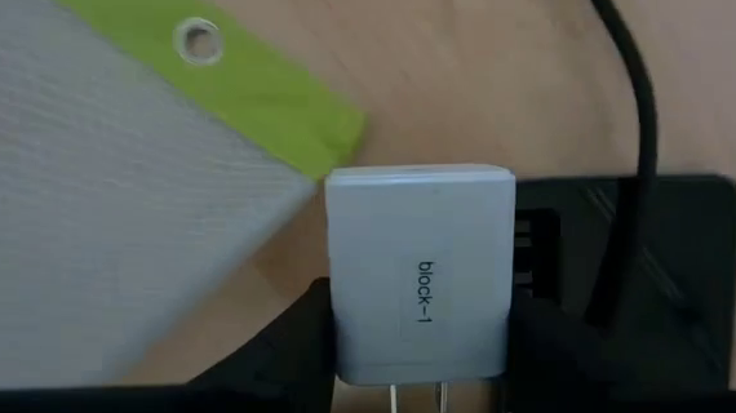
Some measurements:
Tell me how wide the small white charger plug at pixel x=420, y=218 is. 3.6 cm
